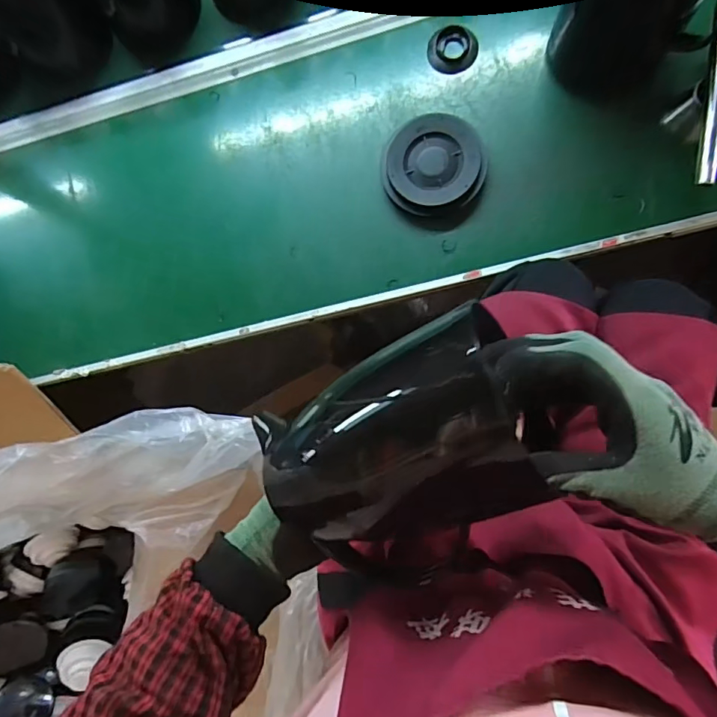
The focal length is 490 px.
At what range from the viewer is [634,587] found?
459mm

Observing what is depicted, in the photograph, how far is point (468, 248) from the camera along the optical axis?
0.585m

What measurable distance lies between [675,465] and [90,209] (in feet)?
2.388

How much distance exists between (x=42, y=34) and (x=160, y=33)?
0.143m

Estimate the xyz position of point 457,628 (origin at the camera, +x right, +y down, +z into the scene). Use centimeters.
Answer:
(6.6, 17.9, 32.7)

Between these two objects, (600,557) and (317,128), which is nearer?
(600,557)

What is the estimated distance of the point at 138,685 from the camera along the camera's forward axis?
34.8 cm

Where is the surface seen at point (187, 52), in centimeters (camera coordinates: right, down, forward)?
(-22.0, -39.4, 63.4)

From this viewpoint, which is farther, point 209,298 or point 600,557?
point 209,298

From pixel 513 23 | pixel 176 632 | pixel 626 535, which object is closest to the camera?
pixel 176 632

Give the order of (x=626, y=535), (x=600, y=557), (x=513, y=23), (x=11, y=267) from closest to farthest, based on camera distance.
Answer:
(x=600, y=557), (x=626, y=535), (x=513, y=23), (x=11, y=267)

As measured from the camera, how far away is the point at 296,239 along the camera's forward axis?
0.628 metres

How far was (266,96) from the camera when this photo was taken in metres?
0.614

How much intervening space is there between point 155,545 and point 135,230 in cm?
40.5

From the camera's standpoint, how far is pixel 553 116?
56.4 cm

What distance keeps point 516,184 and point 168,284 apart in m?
0.452

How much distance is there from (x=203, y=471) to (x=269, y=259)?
275 mm

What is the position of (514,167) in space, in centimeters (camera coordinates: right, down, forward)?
(18.1, -22.2, 57.2)

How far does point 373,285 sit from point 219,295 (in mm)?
200

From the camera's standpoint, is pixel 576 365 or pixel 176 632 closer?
pixel 576 365

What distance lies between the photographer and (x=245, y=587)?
1.250 feet

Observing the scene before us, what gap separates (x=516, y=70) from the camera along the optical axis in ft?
1.852

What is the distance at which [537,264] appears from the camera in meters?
0.565
